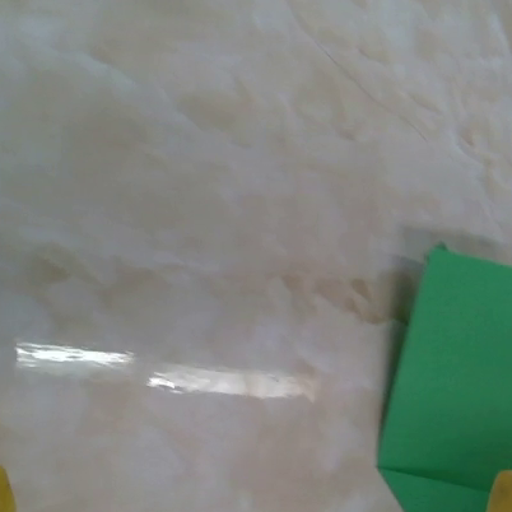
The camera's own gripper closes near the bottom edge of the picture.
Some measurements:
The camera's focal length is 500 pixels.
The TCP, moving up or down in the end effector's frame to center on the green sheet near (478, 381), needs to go 5.2cm down.
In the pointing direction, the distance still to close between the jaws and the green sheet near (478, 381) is 11.5cm.
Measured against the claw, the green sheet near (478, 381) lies right.
